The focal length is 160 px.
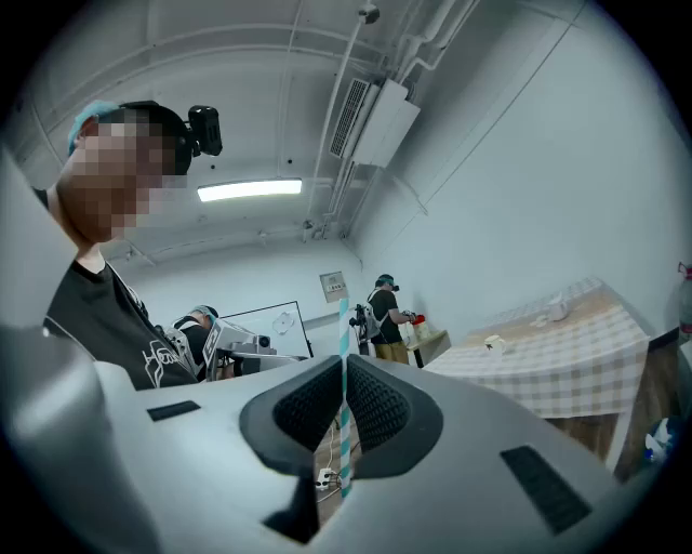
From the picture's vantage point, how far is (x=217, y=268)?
2511 mm

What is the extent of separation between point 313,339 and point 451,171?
9.787 feet

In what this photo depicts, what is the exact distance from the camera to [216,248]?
258.4 cm

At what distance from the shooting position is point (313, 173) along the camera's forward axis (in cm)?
223.4

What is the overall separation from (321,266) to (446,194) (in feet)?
7.76

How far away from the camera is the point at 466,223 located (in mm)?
1347

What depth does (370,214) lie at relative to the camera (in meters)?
2.72

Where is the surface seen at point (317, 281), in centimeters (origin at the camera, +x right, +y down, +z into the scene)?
(-53.5, 11.0, 299.1)

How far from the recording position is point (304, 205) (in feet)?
8.81

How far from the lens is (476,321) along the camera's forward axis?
140.8 cm

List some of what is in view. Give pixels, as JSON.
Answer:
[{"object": "striped straw", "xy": [342, 330]}]

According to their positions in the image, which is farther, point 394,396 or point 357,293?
point 357,293

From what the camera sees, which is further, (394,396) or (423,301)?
(423,301)

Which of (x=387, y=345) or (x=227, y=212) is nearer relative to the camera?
(x=387, y=345)

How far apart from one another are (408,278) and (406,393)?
2.34 metres

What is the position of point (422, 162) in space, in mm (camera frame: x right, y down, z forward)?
(896, -1335, 1602)

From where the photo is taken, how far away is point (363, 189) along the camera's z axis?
263.8 cm

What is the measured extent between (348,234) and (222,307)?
283.9 cm
